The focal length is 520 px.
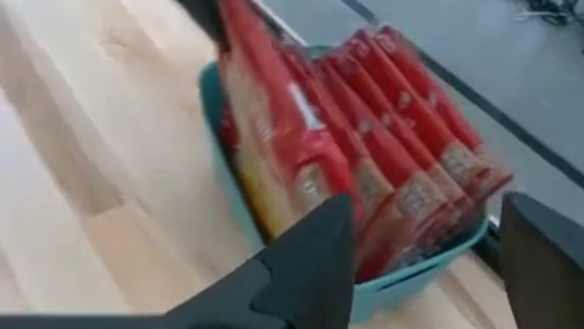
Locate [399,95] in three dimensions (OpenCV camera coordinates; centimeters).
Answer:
(7.6, -4.8, 35.3)

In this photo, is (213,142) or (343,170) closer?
(343,170)

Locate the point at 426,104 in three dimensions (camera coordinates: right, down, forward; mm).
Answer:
(93, -41, 347)

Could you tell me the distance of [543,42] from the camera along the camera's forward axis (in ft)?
7.88

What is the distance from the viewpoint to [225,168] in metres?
0.37

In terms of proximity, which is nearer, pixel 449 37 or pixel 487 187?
pixel 487 187

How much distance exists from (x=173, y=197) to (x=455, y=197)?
0.674ft

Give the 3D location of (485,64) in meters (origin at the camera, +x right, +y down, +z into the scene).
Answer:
(0.861, -0.441, 2.181)

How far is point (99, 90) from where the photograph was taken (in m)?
0.46

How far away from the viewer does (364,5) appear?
2.36 meters

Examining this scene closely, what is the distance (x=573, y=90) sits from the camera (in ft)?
7.02

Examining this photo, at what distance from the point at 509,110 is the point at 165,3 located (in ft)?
5.66

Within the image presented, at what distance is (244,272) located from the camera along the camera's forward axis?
7.4 cm

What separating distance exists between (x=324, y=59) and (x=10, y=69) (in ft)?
0.86

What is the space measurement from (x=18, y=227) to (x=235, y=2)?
20.2cm

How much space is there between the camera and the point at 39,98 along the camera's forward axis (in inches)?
17.48

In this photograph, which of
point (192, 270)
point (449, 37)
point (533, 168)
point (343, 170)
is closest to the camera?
point (343, 170)

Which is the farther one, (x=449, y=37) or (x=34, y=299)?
(x=449, y=37)

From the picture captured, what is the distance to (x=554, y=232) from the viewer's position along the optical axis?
7.9 cm

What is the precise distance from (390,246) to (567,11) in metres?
2.91

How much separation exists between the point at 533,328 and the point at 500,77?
2.25m

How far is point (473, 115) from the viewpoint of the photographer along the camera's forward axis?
1.90 meters

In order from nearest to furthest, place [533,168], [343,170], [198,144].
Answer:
[343,170] < [198,144] < [533,168]
